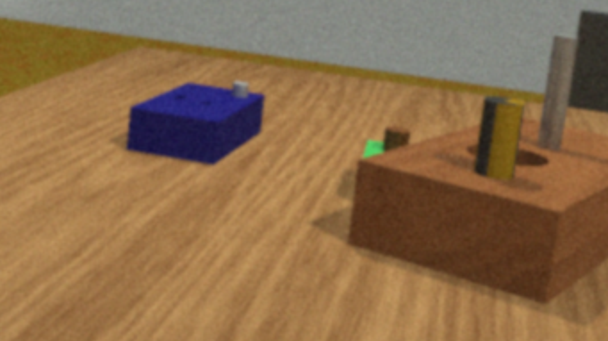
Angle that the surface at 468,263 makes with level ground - 90°
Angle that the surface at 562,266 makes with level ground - 90°
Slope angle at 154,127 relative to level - 90°
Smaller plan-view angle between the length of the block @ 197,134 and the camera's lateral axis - 77°
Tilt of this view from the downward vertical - 76°
